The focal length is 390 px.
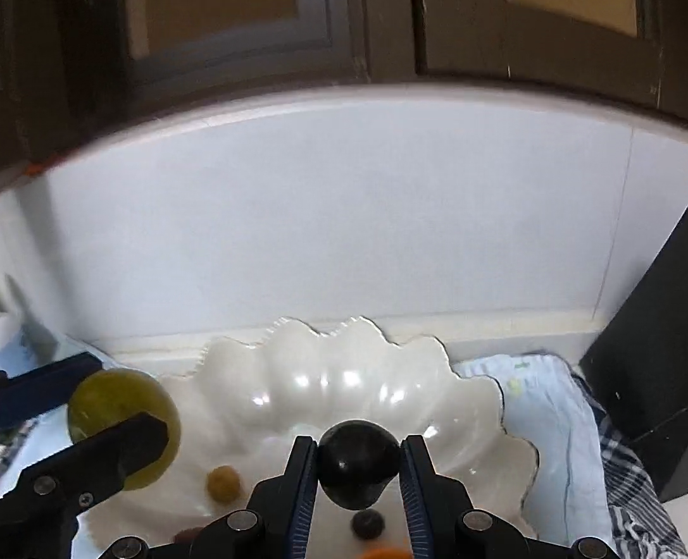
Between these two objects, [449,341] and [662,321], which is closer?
[662,321]

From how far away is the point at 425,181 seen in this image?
284 millimetres

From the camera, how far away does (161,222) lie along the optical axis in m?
0.297

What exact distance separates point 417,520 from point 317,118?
252 millimetres

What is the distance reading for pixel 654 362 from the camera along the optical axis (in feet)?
0.718

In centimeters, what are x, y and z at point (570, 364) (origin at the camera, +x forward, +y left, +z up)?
(34.1, -22.9, -7.9)

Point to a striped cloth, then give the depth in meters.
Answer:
[644,514], 0.186 meters

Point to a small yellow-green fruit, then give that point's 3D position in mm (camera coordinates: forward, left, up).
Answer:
(223,484), at (239, 87, -141)

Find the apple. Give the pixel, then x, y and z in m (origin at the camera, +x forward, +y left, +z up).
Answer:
(119,406), at (0.115, 0.080, -0.041)

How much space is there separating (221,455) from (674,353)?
1.156 feet

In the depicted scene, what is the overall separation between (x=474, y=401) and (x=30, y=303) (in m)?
0.453

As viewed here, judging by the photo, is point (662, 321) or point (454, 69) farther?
point (454, 69)

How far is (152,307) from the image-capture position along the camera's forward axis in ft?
1.111

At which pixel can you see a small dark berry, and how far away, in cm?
(367,525), 21.2 cm

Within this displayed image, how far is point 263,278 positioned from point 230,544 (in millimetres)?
272

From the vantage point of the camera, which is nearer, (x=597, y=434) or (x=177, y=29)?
(x=597, y=434)

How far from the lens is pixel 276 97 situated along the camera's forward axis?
297 millimetres

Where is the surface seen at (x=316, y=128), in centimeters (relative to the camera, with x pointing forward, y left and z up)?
(26.4, 2.0, 10.9)

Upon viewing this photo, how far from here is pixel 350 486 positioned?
0.109m

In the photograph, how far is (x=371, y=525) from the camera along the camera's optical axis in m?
0.212

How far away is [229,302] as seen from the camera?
0.337m

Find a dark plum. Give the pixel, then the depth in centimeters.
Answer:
(357, 463), 10.8 centimeters
